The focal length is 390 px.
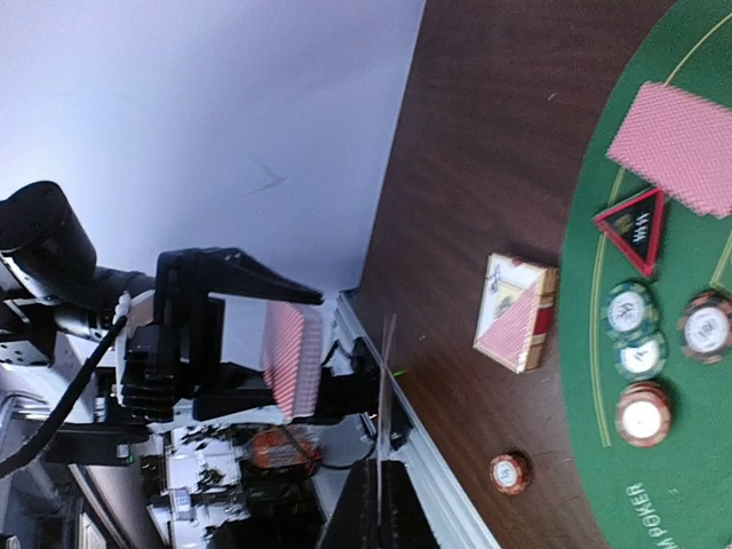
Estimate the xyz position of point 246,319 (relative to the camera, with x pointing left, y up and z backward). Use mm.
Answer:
(238, -91, -712)

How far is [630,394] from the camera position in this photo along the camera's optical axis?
212 millimetres

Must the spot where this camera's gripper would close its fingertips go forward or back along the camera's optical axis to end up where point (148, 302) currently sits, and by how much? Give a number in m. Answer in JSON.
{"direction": "forward", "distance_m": 0.112}

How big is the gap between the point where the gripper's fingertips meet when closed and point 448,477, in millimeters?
389

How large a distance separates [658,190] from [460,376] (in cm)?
28.3

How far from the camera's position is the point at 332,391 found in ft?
1.726

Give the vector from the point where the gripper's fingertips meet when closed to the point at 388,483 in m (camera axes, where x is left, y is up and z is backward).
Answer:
(-0.002, 0.007, 0.014)

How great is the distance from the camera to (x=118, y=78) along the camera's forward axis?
410 mm

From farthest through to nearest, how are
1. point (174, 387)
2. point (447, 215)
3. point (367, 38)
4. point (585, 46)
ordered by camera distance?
point (367, 38), point (447, 215), point (585, 46), point (174, 387)

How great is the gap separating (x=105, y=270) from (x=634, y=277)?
369 mm

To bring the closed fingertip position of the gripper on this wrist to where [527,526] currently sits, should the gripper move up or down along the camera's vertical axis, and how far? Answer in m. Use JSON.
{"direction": "down", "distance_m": 0.192}

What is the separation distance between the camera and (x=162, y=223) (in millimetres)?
549

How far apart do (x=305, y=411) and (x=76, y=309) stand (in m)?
0.173

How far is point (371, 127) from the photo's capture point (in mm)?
583

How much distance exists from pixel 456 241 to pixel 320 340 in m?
0.253

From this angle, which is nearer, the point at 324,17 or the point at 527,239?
the point at 527,239

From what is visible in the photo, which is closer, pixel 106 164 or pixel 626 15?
pixel 626 15

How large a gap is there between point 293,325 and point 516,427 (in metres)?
0.243

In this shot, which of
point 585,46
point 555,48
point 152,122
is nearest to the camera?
point 585,46

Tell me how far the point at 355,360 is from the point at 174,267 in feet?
1.547

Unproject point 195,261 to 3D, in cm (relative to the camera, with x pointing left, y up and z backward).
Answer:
(10.3, 0.6, -21.0)

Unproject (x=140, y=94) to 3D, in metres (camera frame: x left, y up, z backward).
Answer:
(0.322, 0.247, -0.435)

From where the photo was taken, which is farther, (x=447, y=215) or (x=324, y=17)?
(x=324, y=17)

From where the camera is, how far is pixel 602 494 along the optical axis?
232 millimetres

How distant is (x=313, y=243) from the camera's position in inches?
26.40

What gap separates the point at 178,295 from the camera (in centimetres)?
21.1

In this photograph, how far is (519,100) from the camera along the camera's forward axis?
324 millimetres
